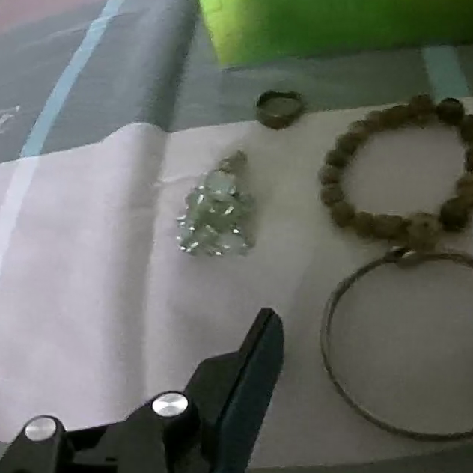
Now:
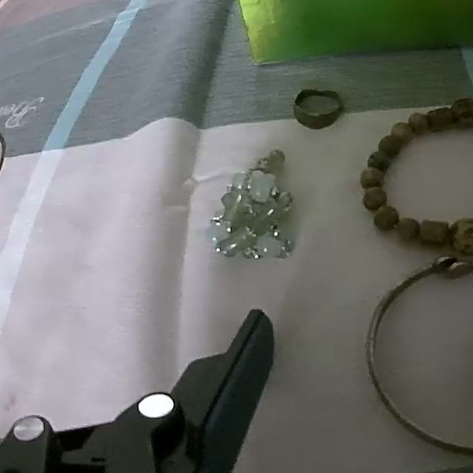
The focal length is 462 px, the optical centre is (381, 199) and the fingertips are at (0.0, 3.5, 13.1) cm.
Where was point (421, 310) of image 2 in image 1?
[374, 299]
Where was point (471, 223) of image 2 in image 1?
[426, 216]
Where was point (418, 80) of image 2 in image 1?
[378, 79]
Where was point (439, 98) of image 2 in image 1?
[398, 95]
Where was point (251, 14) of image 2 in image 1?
[214, 20]
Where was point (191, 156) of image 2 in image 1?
[159, 159]
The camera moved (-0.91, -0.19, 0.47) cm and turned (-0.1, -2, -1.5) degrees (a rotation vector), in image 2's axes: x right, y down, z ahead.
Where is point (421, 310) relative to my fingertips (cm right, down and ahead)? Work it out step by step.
Same point in image 1: (374, 299)
Lens distortion: small
Without the rotation = (374, 299) rotated by (0.1, 2, 1.5) degrees = (388, 298)
Shift in x = 388 - 421 = -33 px
Pixels from centre = 388 - 381 = 7 px
Depth = (focal length × move right - pixels from centre × move ahead) / shift = (462 × (-0.91) - 7 × 0.47) / (-33) = (-420.42 - 3.29) / (-33) = -423.71 / (-33) = 12.8 cm
Right of the camera = (x - centre x) × depth / focal length = (421 - 381) × 12.8 / 462 = 1.1 cm
Down from the camera = (y - centre y) × depth / focal length = (310 - 199) × 12.8 / 462 = 3.1 cm
Offset = (right, down, depth) - fingertips = (1.1, 3.1, 12.8) - (0.0, 3.5, 13.1) = (1.1, -0.4, -0.3) cm
Between the fingers? yes
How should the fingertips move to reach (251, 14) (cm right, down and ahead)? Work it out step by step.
Same point in image 1: (214, 20)
Lens distortion: too large to triangulate
Estimated depth ≈ 17.7 cm
Right of the camera ≈ -5.4 cm
Down from the camera ≈ -7.8 cm
Offset = (right, down, depth) - fingertips = (-5.4, -7.8, 17.7) - (0.0, 3.5, 13.1) = (-5.4, -11.3, 4.6) cm
Between the fingers? no
